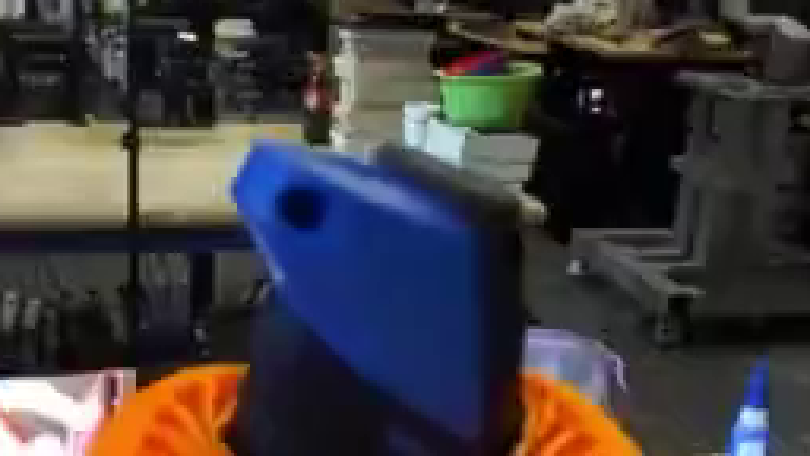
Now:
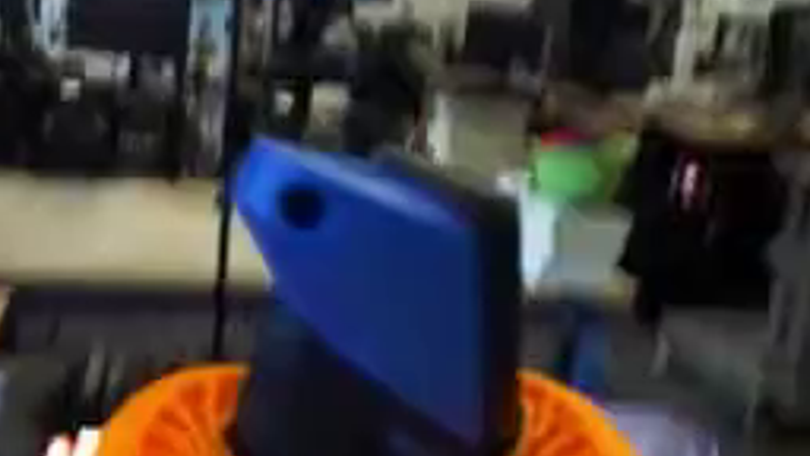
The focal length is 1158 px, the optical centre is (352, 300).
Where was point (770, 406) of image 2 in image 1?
[678, 315]
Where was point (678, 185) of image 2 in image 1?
[583, 109]
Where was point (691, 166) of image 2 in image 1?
[594, 90]
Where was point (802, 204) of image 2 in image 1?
[702, 120]
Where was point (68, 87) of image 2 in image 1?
out of view
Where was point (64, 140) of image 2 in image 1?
out of view
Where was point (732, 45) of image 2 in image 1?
out of view
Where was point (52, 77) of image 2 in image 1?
out of view
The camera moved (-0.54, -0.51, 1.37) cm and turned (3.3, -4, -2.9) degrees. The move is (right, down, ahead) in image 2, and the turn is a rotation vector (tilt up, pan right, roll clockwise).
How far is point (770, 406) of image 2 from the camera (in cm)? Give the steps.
Match in image 1: (678, 315)
Lens distortion: small
Without the rotation = (678, 315) rotated by (-3.3, 4, 2.9) degrees = (765, 402)
Parallax in x = 765 - 770 = -5 px, too small to triangulate
Depth ≈ 372.9 cm
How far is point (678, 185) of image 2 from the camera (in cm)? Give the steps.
Match in image 1: (583, 109)
Lens distortion: small
Without the rotation = (583, 109) rotated by (-3.3, 4, 2.9) degrees = (674, 188)
Parallax in x = 674 - 678 = -4 px, too small to triangulate
Depth ≈ 435.1 cm
